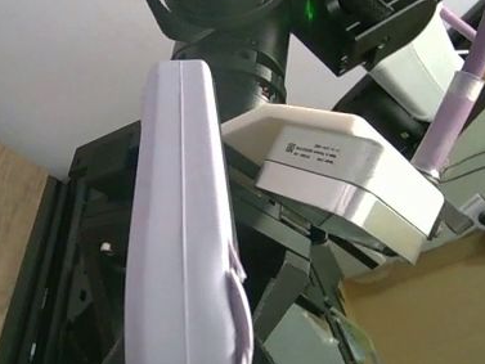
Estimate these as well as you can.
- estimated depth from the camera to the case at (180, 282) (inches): 2.6
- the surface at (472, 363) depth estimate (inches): 105.6
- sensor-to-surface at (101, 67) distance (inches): 25.9
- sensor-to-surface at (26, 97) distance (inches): 25.8
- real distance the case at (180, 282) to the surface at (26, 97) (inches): 26.3
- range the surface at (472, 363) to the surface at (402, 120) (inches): 103.0
